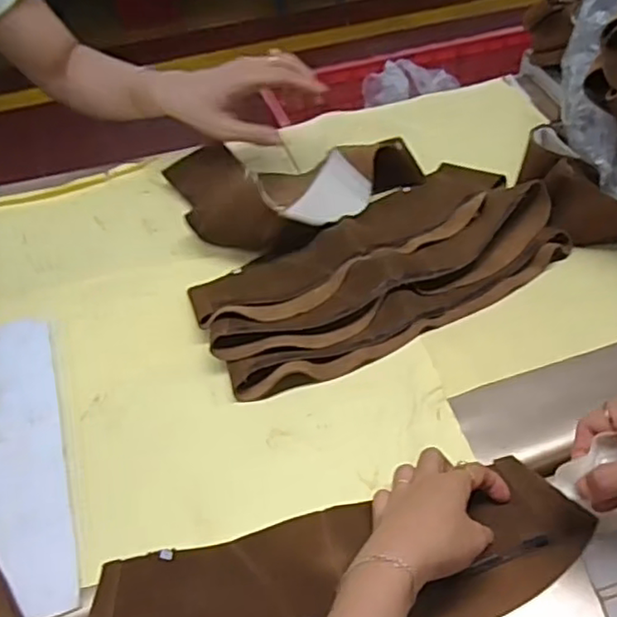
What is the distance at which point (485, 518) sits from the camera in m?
0.452

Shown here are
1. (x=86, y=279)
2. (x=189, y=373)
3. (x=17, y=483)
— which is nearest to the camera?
(x=17, y=483)

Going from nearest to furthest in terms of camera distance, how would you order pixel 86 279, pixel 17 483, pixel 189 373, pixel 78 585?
pixel 78 585, pixel 17 483, pixel 189 373, pixel 86 279

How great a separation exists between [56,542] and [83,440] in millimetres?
88

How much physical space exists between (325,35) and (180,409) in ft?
7.889

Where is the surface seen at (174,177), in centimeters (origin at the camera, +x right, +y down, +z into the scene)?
(-14.1, -13.6, 73.8)

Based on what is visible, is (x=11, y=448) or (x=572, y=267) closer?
(x=11, y=448)

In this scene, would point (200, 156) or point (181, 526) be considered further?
point (200, 156)

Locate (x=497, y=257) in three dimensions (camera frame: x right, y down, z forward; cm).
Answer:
(18.6, -4.7, 62.3)

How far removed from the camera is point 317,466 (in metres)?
0.496

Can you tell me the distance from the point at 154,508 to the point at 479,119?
0.635 meters

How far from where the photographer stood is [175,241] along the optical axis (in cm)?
69.9

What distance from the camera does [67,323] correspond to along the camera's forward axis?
2.028 feet

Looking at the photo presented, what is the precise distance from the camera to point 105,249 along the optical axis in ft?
2.259

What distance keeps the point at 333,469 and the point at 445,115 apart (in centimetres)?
54.3

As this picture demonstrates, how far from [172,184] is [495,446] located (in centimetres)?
45.3

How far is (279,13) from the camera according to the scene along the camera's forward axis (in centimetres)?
263.8

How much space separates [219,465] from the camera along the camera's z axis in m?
0.506

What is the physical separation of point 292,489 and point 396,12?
2.605 m

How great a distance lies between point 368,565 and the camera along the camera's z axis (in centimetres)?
33.8

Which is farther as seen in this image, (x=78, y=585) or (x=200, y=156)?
(x=200, y=156)

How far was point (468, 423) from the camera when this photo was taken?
1.669ft

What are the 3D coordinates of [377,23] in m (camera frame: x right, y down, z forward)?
(0.288, -1.104, 2.703)
